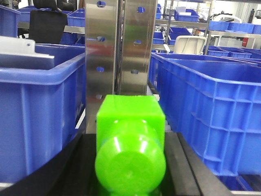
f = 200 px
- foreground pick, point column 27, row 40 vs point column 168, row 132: point column 168, row 132
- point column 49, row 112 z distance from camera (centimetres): 26.5
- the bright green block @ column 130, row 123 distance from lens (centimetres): 9.0
